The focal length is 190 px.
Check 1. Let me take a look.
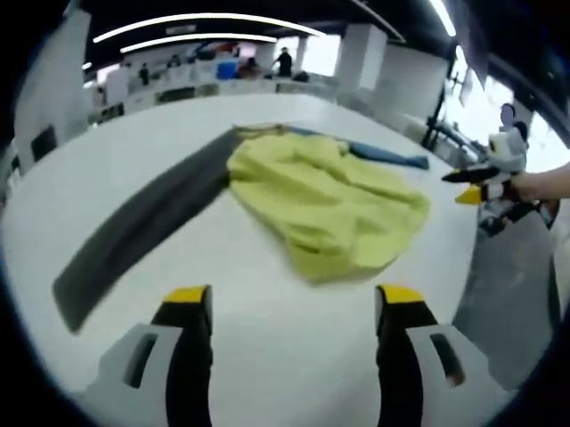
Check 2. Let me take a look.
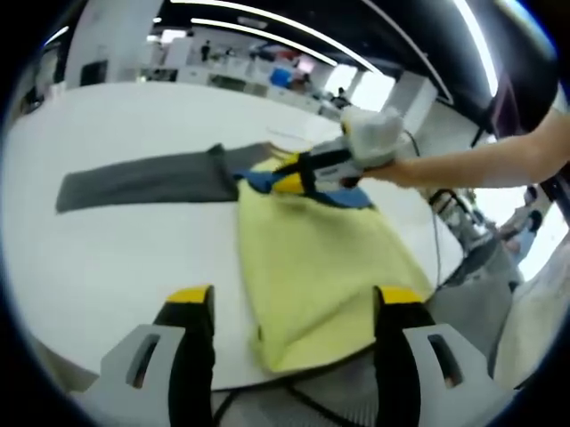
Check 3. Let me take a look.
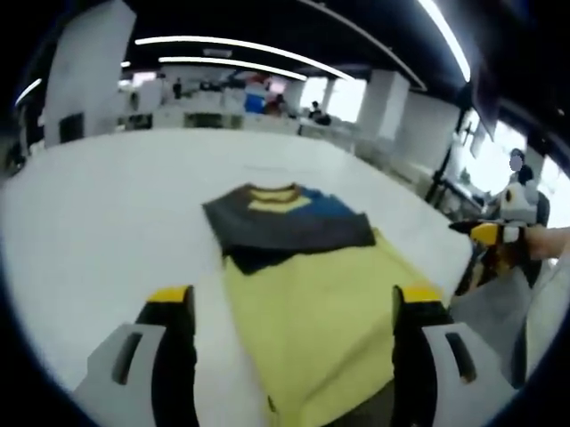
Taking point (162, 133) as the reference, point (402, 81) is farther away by 2514 mm.
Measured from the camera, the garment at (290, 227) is 331 mm away.
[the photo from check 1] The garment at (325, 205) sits 231 mm from the camera.
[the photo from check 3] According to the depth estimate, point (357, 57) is 3549 mm from the camera.
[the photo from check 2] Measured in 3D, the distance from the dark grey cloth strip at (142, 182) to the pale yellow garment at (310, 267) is 260 mm.
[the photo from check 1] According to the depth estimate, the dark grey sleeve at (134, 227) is 165 mm from the camera.
